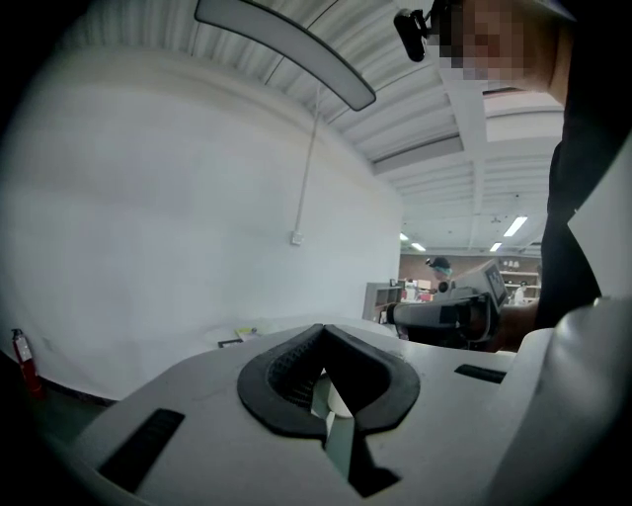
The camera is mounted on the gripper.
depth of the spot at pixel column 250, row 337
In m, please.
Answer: 0.618m
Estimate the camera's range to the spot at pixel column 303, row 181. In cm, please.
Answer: 107.8cm
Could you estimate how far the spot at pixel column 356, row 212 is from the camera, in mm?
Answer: 1521mm
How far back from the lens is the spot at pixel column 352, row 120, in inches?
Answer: 45.5in
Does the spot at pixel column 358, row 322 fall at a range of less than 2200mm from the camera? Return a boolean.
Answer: True
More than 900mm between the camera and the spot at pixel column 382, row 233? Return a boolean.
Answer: True
